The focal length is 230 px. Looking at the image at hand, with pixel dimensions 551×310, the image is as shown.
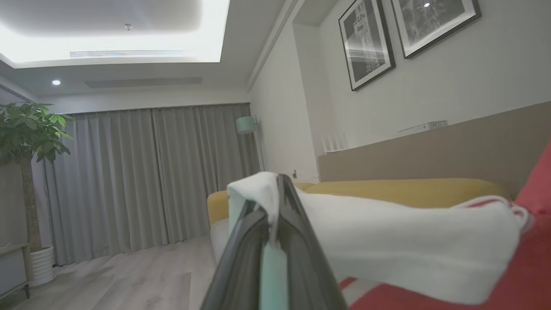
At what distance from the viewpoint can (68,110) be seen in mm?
2992

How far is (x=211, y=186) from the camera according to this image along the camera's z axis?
3.468m

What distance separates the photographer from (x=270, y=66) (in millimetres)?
2766

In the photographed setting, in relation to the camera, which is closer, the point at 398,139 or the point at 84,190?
the point at 398,139

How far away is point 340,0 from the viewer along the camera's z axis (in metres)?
1.858

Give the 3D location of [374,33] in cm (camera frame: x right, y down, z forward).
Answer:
(66.2, -81.1, 153.7)

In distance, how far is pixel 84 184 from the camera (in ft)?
9.721

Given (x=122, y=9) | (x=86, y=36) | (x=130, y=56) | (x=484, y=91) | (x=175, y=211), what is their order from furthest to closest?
(x=175, y=211) > (x=130, y=56) > (x=86, y=36) > (x=122, y=9) > (x=484, y=91)

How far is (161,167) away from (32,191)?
55.34 inches

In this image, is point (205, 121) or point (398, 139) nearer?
point (398, 139)

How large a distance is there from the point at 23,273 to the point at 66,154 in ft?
5.514

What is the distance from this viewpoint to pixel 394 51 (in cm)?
144.4

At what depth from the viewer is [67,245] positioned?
9.114ft

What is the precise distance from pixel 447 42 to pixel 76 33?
322.3cm

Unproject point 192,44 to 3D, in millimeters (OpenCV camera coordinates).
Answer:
(-1021, -1365, 2805)

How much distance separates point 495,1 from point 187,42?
2.797 meters

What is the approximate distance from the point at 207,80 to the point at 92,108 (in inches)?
64.94

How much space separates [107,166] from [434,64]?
3.757m

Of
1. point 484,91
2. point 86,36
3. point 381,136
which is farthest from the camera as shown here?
point 86,36

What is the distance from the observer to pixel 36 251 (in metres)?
2.134

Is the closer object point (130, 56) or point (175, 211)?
point (130, 56)

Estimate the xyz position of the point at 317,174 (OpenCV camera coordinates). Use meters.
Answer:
(0.367, 0.178, 2.014)

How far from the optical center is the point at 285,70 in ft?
7.762
